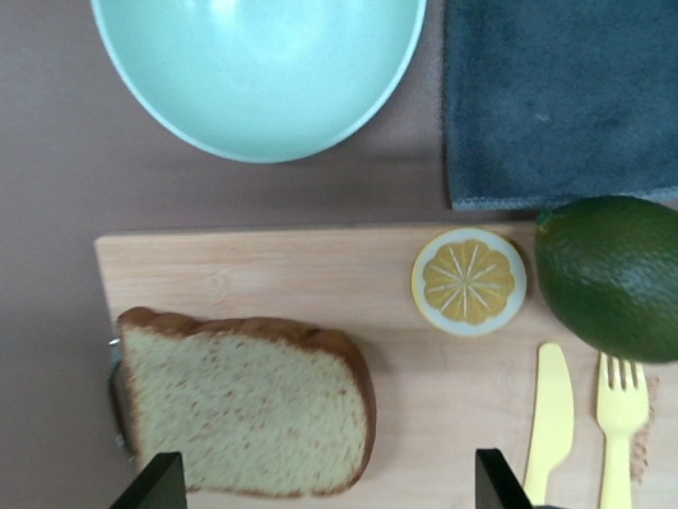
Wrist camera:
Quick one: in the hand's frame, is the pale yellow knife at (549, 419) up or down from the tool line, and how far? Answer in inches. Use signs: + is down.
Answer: 1.3
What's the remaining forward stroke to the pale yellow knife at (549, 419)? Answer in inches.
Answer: 4.2
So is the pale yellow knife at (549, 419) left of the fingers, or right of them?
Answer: right
